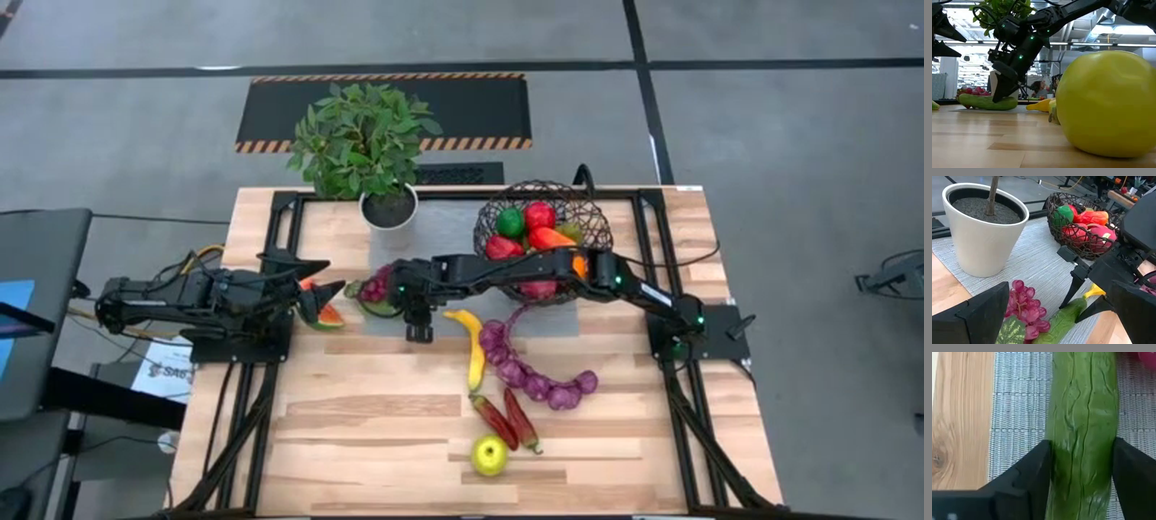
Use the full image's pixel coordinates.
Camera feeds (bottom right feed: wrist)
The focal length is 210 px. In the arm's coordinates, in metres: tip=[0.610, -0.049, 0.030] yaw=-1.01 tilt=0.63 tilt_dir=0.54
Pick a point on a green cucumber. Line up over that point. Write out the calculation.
Green cucumber: at (1082, 394)
Going straight down, the gripper lands at: (1077, 448)
Gap right in the picture ~ 0.001 m
Gap up in the picture ~ 0.024 m
Picture right, in the arm's axes = (cos(yaw), sin(yaw)) = (cos(-1.01), sin(-1.01)) = (0.532, -0.847)
Picture up, in the arm's axes = (-sin(yaw), cos(yaw)) = (0.847, 0.532)
Move = gap right * picture right + gap up * picture up = 0.001 * (0.532, -0.847) + 0.024 * (0.847, 0.532) = (0.021, 0.012) m
Goal = tip + move = (0.610, -0.049) + (0.021, 0.012) = (0.631, -0.037) m
Length of the move = sqrt(0.021**2 + 0.012**2) = 0.024 m
Lined up before the move (within 0.02 m)? 0.024 >= 0.02, so no
